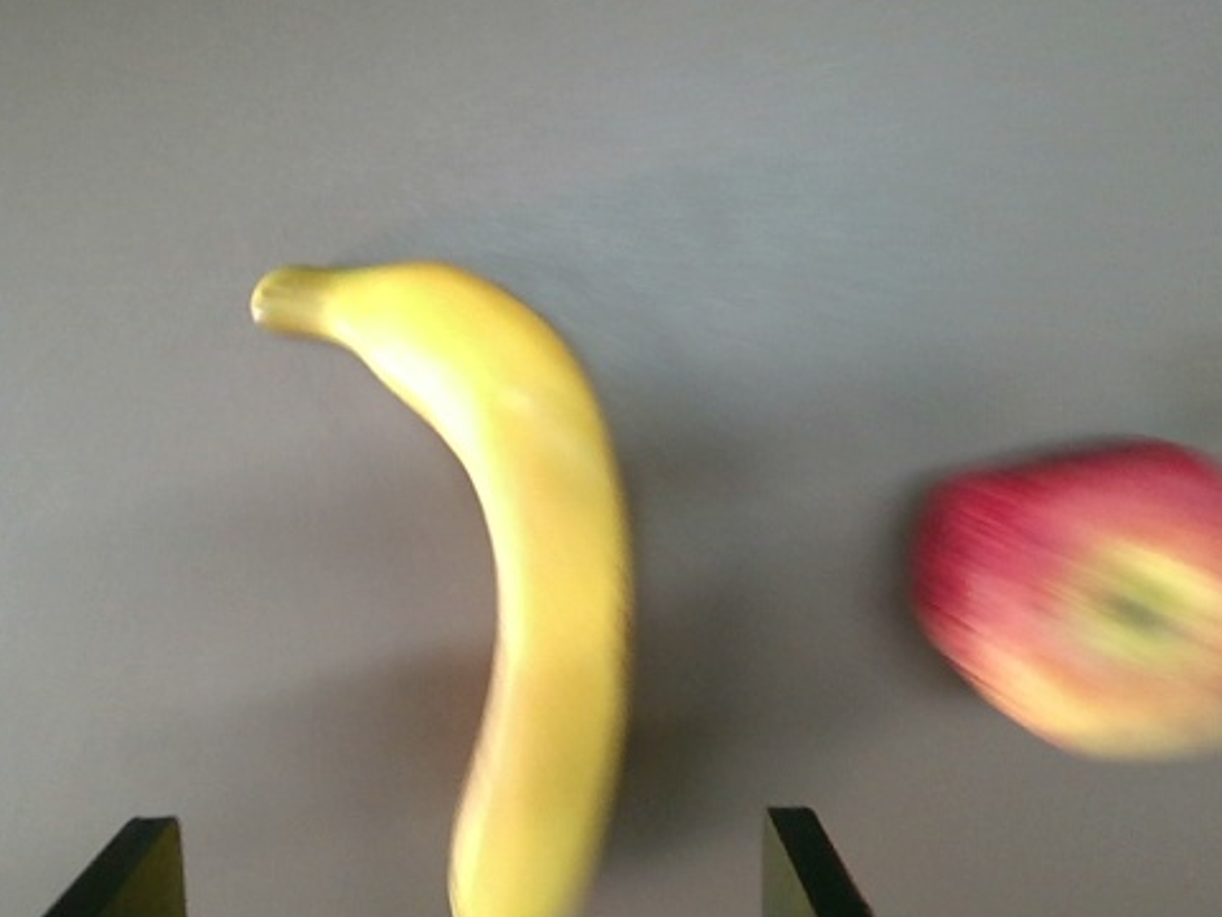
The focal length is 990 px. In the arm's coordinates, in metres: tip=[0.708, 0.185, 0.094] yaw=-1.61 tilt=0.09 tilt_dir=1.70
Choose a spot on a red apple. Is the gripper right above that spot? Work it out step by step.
Red apple: pixel (1111, 590)
Going straight down, the gripper lands at: (525, 694)
Gap right in the image: about 0.121 m
Gap up in the image: about 0.031 m
Image right, in the arm's axes = (cos(yaw), sin(yaw)) = (cos(-1.61), sin(-1.61)) = (-0.039, -0.999)
Image up, in the arm's axes = (-sin(yaw), cos(yaw)) = (0.999, -0.039)
Move = gap right * image right + gap up * image up = 0.121 * (-0.039, -0.999) + 0.031 * (0.999, -0.039) = (0.026, -0.122) m
Target = tip + move = (0.708, 0.185) + (0.026, -0.122) = (0.734, 0.063) m
Length of the move = sqrt(0.026^2 + (-0.122)^2) = 0.125 m
Lined up (within 0.02 m)? 0.125 >= 0.02, so no
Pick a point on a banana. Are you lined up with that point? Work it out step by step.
Banana: pixel (468, 356)
Going straight down, the gripper lands at: (525, 694)
Gap right in the image: about -0.013 m
Gap up in the image: about 0.080 m
Image right, in the arm's axes = (cos(yaw), sin(yaw)) = (cos(-1.61), sin(-1.61)) = (-0.039, -0.999)
Image up, in the arm's axes = (-sin(yaw), cos(yaw)) = (0.999, -0.039)
Move = gap right * image right + gap up * image up = -0.013 * (-0.039, -0.999) + 0.080 * (0.999, -0.039) = (0.080, 0.010) m
Target = tip + move = (0.708, 0.185) + (0.080, 0.010) = (0.788, 0.195) m
Length of the move = sqrt(0.080^2 + 0.010^2) = 0.081 m
Lined up (within 0.02 m)? 0.081 >= 0.02, so no
